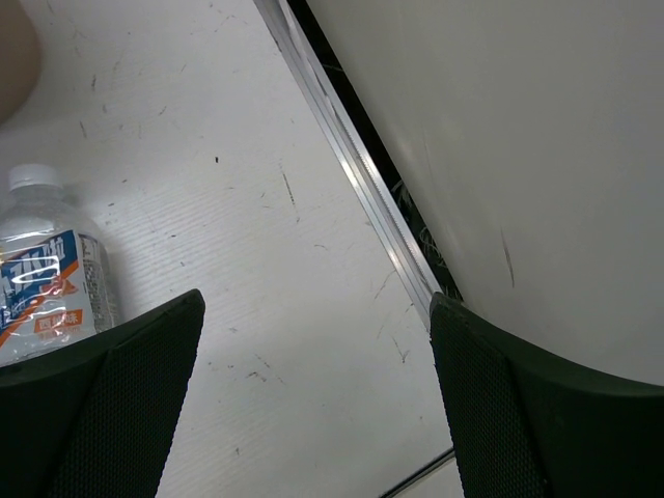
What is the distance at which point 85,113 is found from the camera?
0.332 m

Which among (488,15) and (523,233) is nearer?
(488,15)

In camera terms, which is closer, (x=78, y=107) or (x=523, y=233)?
(x=523, y=233)

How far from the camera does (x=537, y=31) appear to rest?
0.229m

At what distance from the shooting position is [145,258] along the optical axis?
0.316 m

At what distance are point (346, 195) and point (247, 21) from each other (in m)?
0.194

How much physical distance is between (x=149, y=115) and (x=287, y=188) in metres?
0.132

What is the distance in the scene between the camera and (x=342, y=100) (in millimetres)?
437

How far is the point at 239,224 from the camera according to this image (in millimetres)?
338

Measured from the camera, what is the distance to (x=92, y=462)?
82mm

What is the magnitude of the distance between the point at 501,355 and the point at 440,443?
0.931 feet

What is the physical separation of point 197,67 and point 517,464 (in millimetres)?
386

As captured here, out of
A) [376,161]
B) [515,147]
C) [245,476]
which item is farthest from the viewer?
[376,161]

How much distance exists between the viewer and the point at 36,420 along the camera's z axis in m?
0.066

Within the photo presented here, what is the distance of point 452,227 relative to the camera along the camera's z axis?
1.223ft

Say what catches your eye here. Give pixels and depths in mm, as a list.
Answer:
- aluminium rail (363,187): 380 mm
- white-orange-label bottle (48,280): 241 mm

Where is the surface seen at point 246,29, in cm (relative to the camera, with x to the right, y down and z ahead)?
(-8.1, -21.4, 38.1)

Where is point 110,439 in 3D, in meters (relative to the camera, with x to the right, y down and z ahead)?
(-0.049, 0.040, 0.088)
